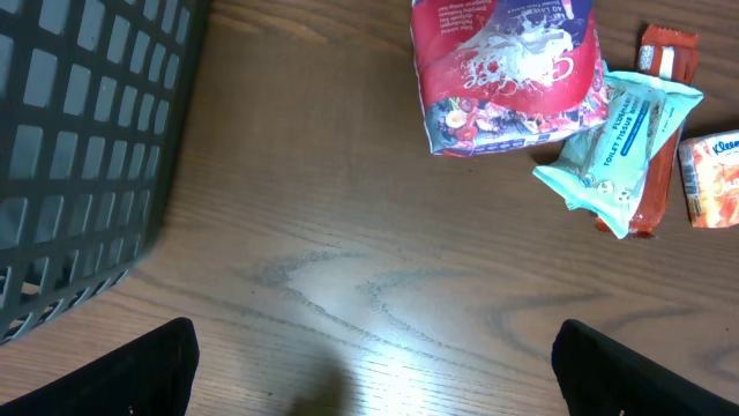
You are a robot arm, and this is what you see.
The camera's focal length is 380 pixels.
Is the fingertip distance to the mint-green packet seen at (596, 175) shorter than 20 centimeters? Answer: No
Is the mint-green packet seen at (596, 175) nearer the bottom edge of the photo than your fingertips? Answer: No
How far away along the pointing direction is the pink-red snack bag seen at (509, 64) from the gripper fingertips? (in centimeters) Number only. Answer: 21.3
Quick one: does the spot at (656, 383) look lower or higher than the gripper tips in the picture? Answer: Lower
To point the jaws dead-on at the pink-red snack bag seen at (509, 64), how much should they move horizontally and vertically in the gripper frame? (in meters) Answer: 0.098 to the right; 0.047 up
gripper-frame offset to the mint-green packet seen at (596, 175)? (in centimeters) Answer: 17.0 to the right; 3.0 down; 19.5 forward
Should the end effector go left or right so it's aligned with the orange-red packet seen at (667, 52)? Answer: right
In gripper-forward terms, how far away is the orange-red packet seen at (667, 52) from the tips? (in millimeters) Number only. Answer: 256
